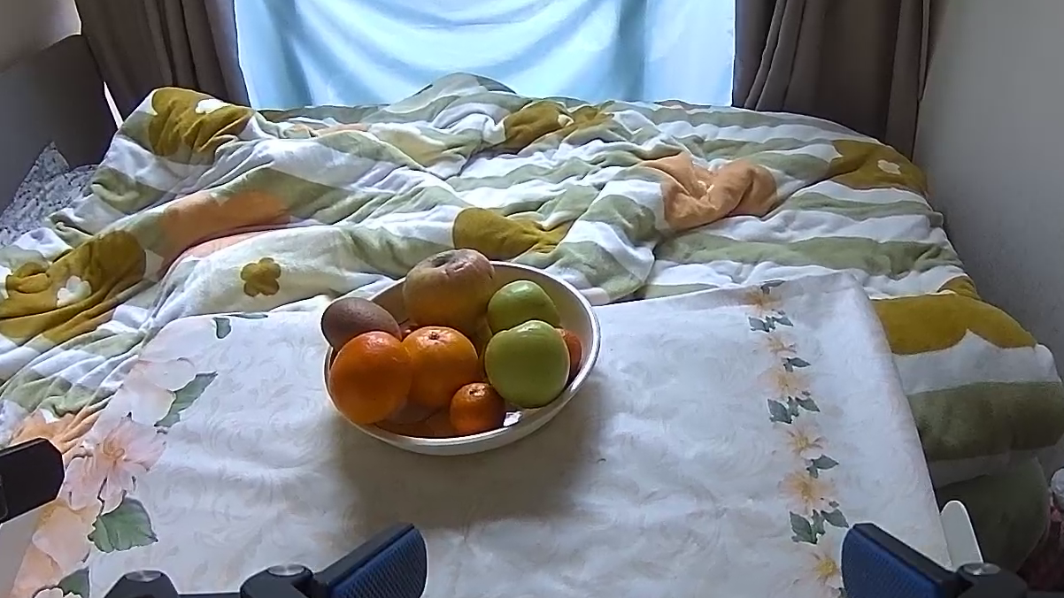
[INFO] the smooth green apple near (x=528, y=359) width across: 5.2cm
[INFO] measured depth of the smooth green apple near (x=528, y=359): 39.8cm
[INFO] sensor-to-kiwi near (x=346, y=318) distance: 41.2cm
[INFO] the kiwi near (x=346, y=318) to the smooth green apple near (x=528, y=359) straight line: 13.1cm
